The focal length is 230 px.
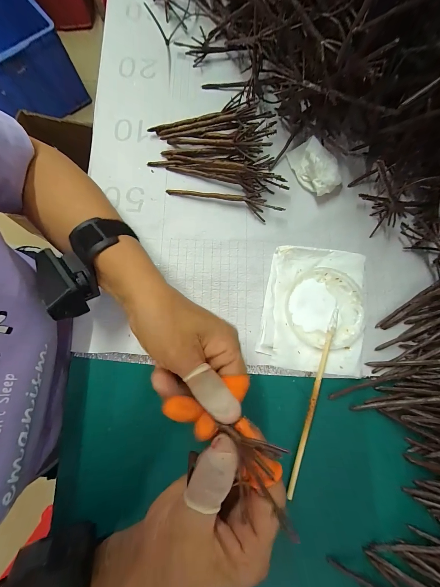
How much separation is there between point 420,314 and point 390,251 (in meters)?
0.079

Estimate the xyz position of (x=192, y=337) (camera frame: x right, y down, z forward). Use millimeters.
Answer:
(-19, 31, 164)

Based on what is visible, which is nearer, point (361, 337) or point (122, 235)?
point (122, 235)

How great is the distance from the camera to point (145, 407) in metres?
0.270

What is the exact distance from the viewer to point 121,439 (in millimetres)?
253

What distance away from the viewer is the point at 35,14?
0.874m

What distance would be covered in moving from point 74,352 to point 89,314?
0.044 m

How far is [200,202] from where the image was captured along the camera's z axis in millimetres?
288

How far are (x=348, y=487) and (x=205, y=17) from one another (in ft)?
1.984

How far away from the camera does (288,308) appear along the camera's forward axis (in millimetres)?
264

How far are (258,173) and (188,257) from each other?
0.428ft

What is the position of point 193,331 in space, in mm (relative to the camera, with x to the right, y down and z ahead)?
(-19, 27, 166)

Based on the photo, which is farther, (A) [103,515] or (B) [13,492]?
(A) [103,515]

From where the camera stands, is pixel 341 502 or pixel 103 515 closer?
pixel 103 515

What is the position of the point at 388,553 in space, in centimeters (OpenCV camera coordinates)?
(15.9, 24.5, 22.1)

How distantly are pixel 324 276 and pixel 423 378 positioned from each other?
14.1 cm

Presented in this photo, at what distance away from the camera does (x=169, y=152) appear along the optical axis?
29.3 centimetres

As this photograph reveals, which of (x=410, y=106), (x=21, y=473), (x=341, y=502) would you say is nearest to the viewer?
(x=21, y=473)

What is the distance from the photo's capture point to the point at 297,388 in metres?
0.254

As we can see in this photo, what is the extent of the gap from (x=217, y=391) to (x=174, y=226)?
202mm

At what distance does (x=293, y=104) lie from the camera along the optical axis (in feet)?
0.900

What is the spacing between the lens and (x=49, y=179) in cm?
22.7

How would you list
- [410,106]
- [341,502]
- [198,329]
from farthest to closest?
[341,502] > [410,106] > [198,329]
